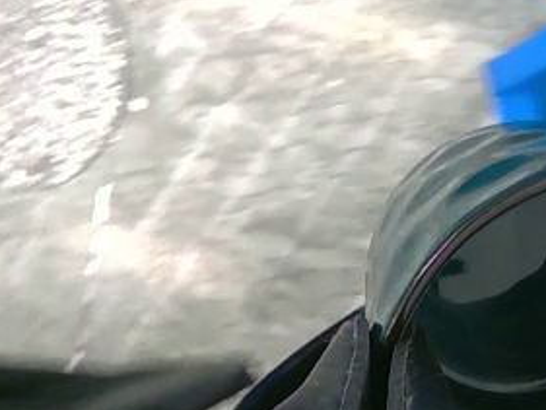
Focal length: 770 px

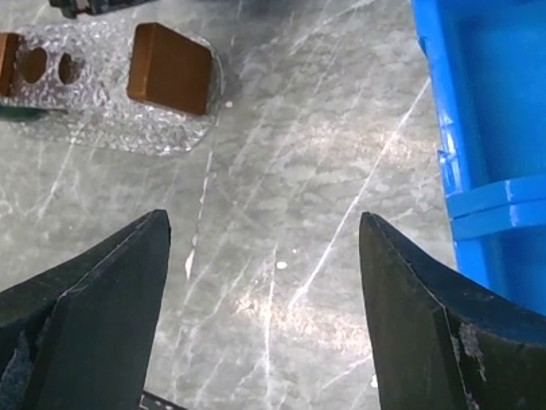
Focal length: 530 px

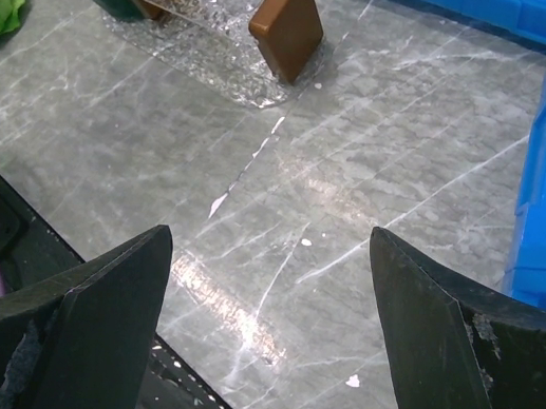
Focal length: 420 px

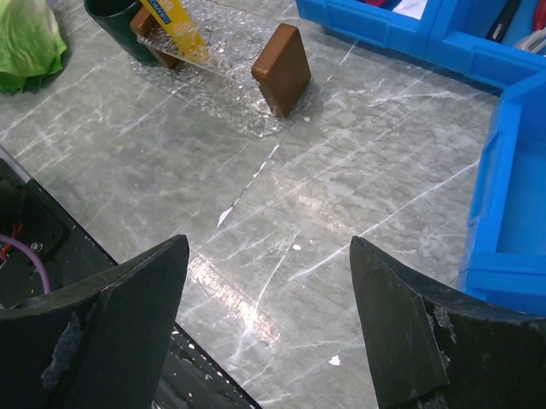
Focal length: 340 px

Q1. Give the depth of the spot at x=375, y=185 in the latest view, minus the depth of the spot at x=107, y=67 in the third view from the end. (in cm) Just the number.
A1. -8.8

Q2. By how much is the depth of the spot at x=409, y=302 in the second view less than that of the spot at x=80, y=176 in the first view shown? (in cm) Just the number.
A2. 30.2

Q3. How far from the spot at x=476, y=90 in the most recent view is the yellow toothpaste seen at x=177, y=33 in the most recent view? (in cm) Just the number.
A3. 31.8

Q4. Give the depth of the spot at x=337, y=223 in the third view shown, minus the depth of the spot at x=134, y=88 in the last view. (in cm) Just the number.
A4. -12.3

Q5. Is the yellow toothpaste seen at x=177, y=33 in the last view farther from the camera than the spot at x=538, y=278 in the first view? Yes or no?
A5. Yes

